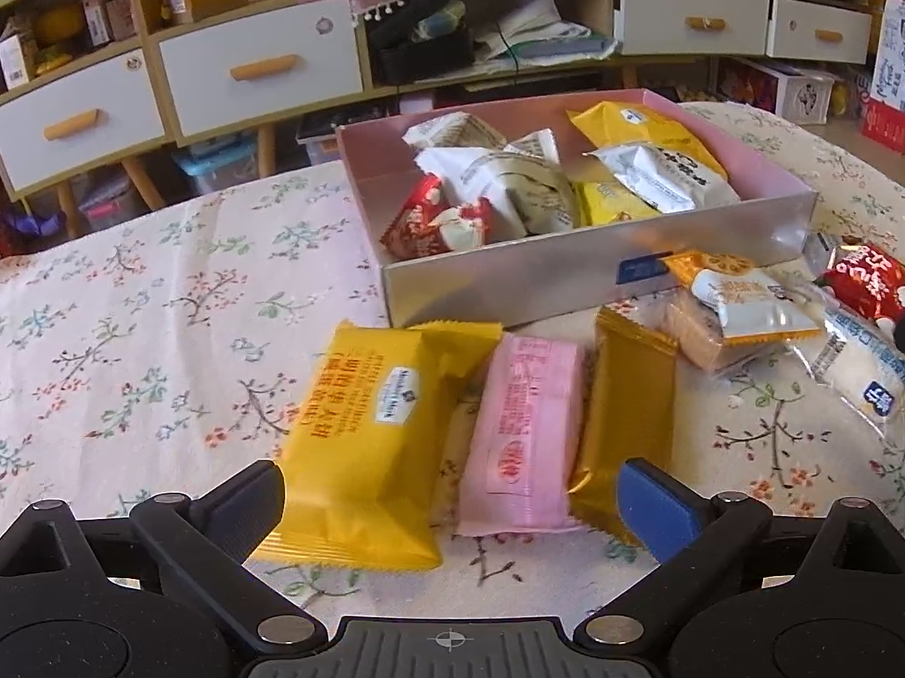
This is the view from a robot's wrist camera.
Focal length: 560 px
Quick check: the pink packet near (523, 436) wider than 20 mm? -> Yes.
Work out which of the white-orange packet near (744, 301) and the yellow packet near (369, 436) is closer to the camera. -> The yellow packet is closer to the camera.
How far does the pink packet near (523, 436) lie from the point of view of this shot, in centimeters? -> It's 18.4 cm away.
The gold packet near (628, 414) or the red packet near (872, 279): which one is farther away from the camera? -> It's the red packet.
